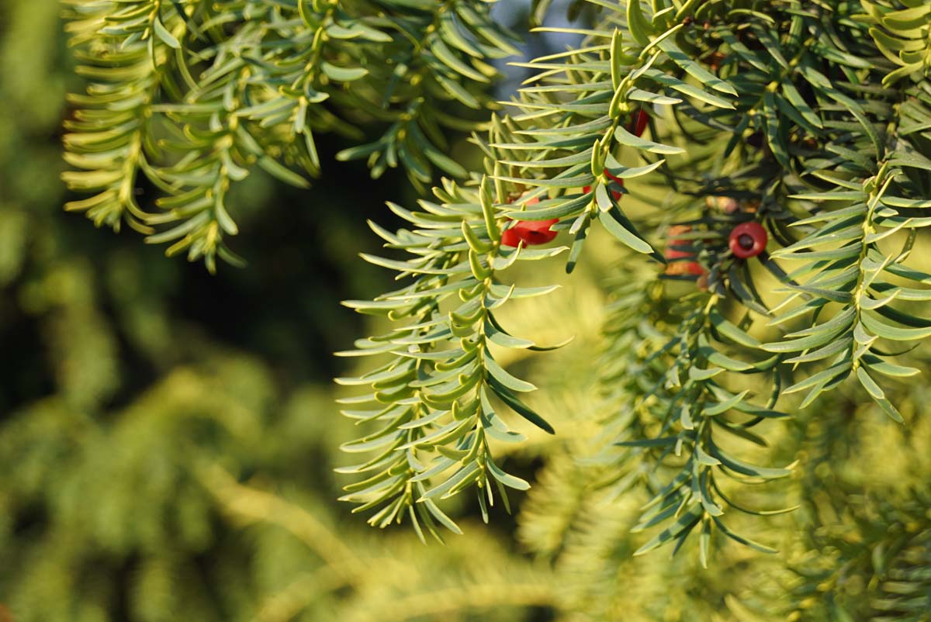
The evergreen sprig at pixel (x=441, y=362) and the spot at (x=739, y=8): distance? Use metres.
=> Approximately 0.128 m
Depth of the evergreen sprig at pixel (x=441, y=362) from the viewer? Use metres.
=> Approximately 0.284 m
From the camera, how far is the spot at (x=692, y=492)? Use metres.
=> Approximately 0.294 m
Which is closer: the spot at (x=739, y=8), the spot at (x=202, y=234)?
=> The spot at (x=739, y=8)
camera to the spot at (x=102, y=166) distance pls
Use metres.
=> Approximately 0.380 m
